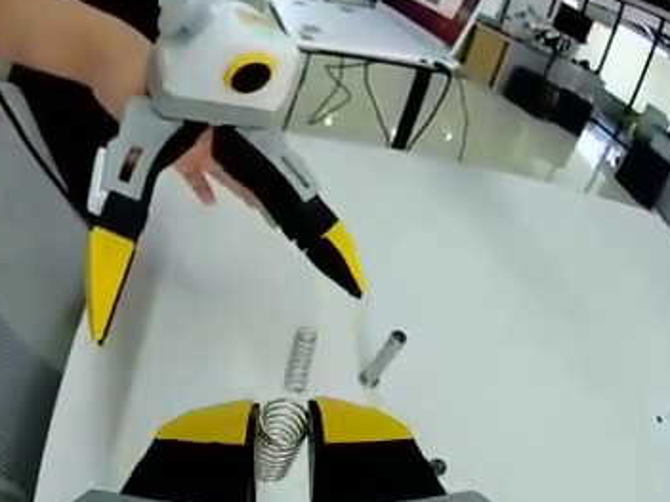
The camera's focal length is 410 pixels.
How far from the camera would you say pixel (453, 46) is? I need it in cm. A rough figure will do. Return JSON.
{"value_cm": 54}
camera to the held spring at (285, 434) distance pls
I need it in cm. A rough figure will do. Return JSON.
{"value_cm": 11}
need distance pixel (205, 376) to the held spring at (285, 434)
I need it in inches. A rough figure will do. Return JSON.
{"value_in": 7}
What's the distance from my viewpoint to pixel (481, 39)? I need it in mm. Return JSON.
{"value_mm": 4021}
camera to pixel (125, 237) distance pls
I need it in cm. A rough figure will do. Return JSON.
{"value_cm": 16}
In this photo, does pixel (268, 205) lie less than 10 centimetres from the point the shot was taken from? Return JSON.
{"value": false}
